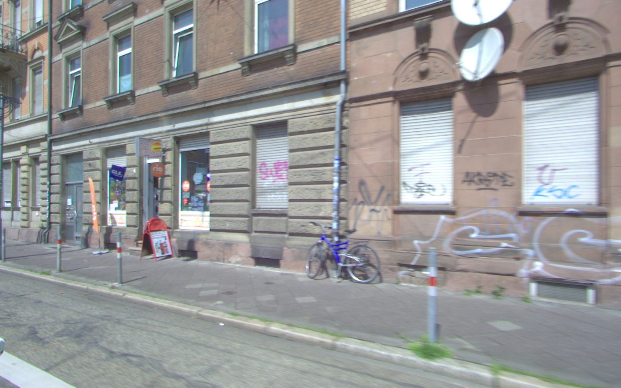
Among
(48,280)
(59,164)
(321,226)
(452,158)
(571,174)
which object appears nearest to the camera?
(571,174)

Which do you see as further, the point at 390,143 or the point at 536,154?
the point at 390,143

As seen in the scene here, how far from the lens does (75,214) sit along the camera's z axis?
45.2ft

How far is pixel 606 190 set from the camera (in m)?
5.10

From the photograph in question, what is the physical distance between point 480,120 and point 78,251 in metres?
12.2

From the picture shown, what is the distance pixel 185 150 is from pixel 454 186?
7.51 m

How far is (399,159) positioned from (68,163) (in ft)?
43.5

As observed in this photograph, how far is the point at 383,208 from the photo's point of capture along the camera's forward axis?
6.88m

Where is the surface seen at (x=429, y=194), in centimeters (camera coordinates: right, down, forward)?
(226, 1, 670)

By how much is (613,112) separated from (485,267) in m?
2.84

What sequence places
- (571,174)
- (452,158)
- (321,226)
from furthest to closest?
1. (321,226)
2. (452,158)
3. (571,174)

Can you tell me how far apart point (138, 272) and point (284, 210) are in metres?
3.53

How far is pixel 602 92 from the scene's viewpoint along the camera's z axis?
17.3ft

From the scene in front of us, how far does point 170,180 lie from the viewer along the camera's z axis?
33.9 ft

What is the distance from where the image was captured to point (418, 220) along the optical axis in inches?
259

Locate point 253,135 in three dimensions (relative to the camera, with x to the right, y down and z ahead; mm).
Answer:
(-1379, -1377, 8815)

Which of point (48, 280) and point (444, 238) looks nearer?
point (444, 238)

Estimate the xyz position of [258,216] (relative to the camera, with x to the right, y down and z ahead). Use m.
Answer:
(-1.26, 0.53, 8.68)

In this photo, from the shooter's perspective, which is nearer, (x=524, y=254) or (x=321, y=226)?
(x=524, y=254)

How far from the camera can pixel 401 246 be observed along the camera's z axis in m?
6.68

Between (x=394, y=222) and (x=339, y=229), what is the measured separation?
1149 millimetres

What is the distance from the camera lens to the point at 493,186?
19.2 feet

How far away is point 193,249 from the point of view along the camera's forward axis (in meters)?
9.66
